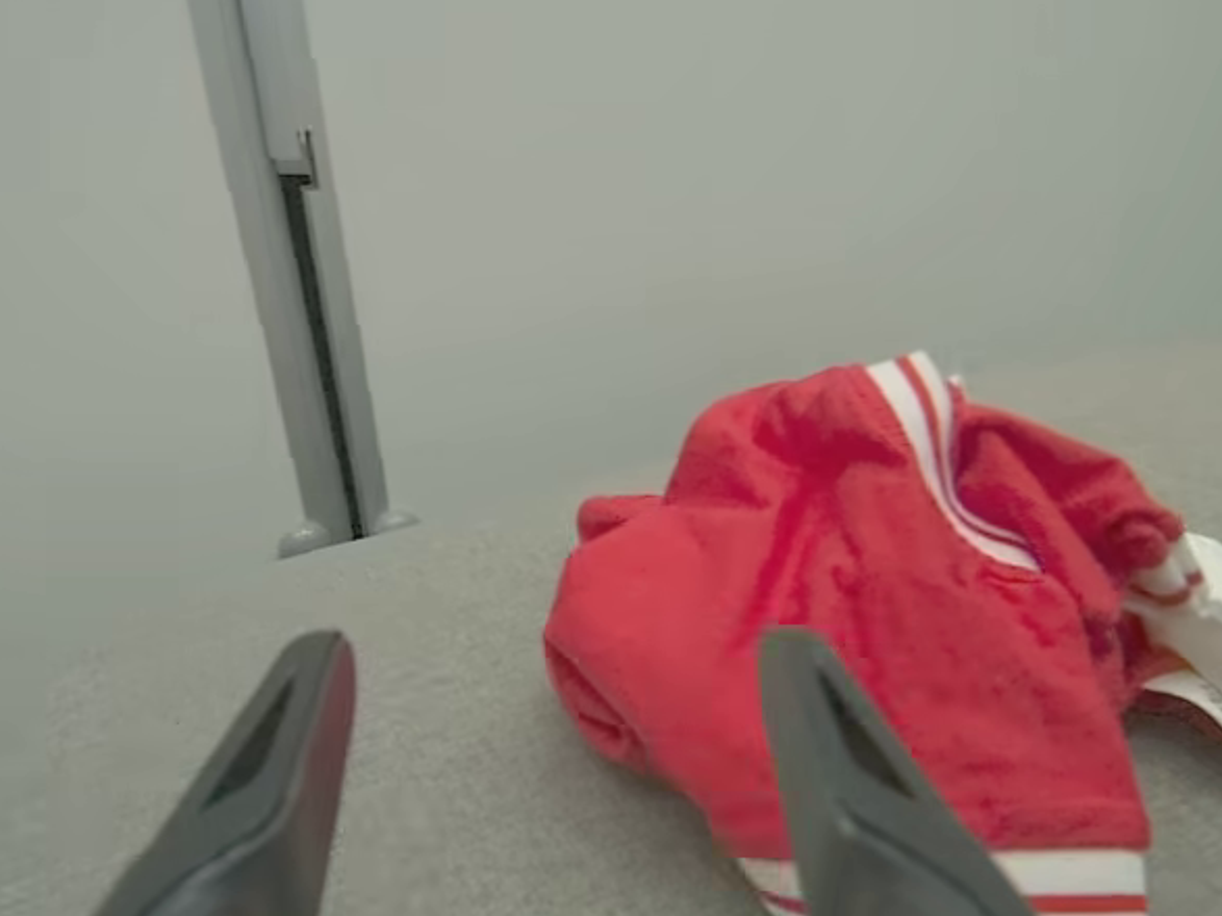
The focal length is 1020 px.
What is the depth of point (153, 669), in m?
0.339
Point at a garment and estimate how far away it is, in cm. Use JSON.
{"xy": [887, 517], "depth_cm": 23.1}
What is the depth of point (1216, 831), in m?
0.241
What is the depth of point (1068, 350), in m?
0.908
